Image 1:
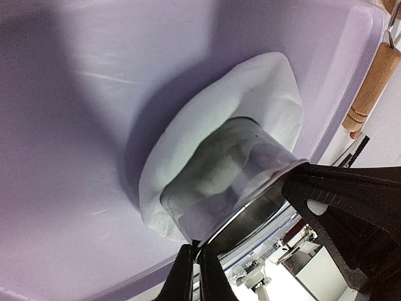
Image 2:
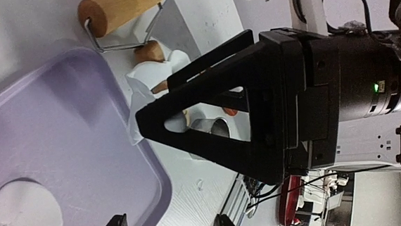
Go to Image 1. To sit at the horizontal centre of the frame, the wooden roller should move left.
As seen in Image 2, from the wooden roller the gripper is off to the right.
